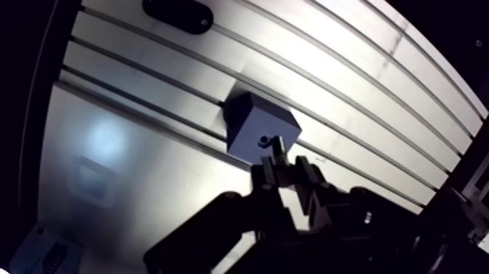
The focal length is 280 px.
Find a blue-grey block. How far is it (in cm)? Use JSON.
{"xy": [258, 119], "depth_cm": 35.0}
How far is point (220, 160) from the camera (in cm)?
44.3
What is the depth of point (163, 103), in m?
0.409
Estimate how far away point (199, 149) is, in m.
0.436
